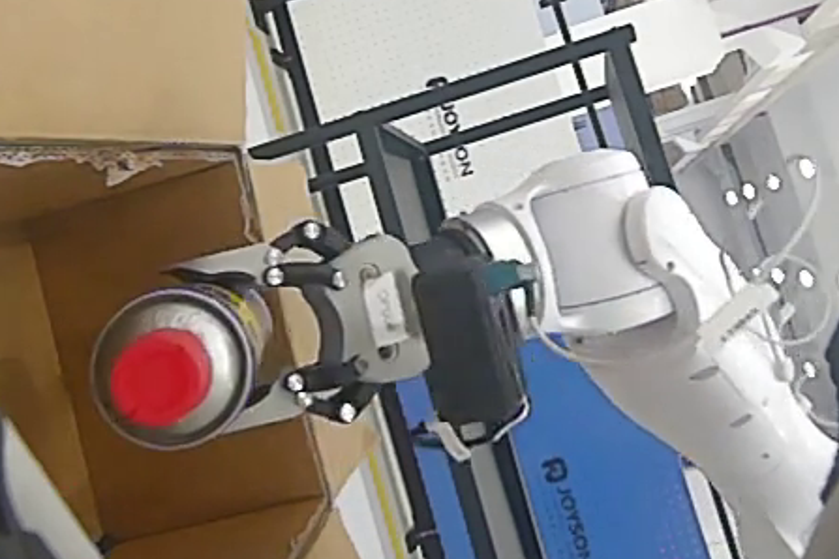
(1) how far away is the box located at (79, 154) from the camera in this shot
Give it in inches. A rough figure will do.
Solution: 15 in
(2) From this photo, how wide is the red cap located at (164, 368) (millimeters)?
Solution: 37 mm
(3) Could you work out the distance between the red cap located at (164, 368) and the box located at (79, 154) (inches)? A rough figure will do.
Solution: 4 in
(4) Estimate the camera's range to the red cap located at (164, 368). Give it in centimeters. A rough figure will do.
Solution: 32 cm
